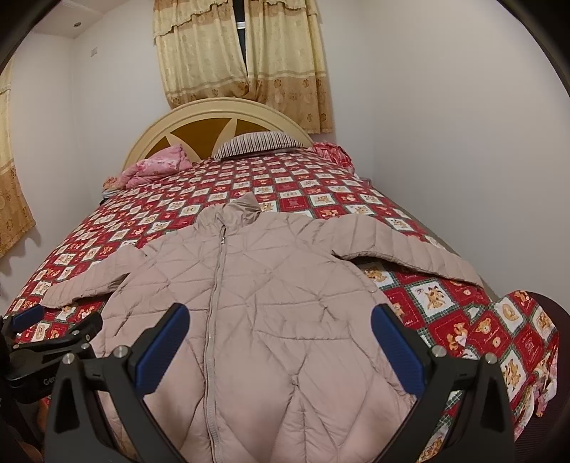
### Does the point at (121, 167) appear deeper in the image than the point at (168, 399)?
Yep.

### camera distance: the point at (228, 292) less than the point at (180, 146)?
Yep.

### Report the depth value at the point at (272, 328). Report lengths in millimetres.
It's roughly 288 mm from the lens.

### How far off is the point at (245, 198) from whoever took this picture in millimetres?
About 608 mm.

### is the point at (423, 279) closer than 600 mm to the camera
Yep.

